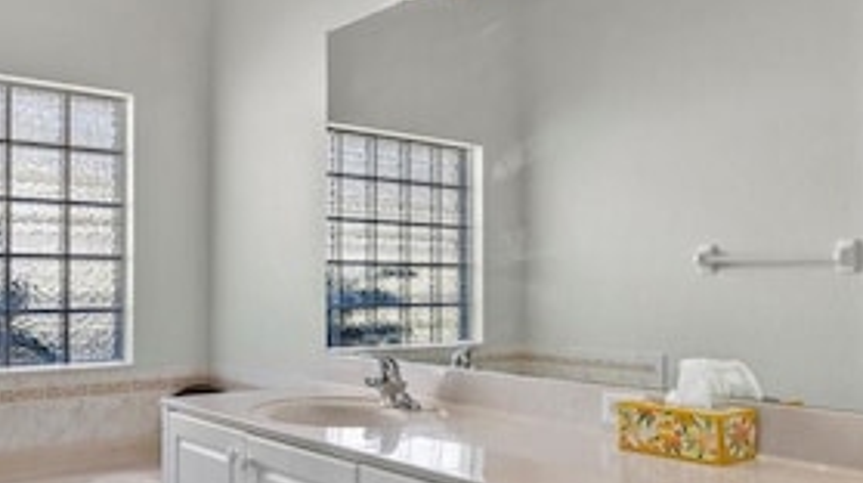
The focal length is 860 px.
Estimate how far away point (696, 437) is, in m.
1.668
